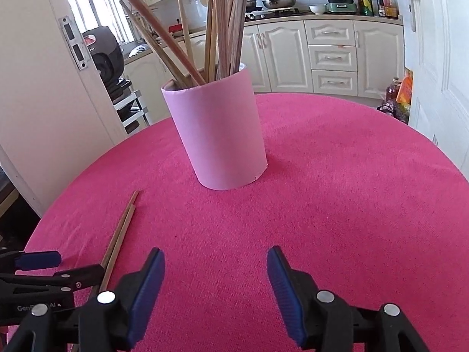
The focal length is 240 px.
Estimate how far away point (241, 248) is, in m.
0.186
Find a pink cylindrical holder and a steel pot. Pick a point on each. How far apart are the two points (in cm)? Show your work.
Pink cylindrical holder: at (215, 117), depth ≈ 18.5 cm
Steel pot: at (277, 2), depth ≈ 153.2 cm
Offset across the image ≈ 168.2 cm
Depth offset = 153.2 - 18.5 = 134.7 cm
Distance = sqrt(offset across the image^2 + depth offset^2) = sqrt(168.2^2 + 134.7^2) = 215.5 cm
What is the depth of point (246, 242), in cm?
18.9
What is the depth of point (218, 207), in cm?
22.8
